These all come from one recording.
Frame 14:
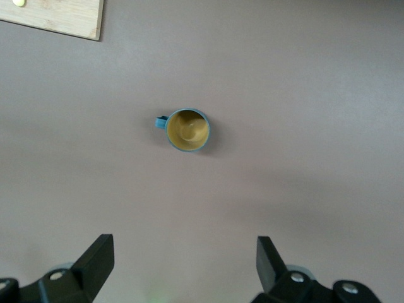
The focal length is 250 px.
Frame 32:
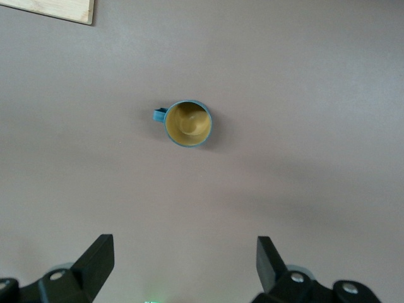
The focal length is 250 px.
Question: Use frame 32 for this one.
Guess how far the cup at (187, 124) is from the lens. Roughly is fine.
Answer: In camera coordinates, the cup at (187, 124) has a depth of 515 millimeters.

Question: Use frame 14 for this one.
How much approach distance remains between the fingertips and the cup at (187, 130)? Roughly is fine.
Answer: Along the tool axis, the cup at (187, 130) sits beyond the tool tip by 395 millimeters.

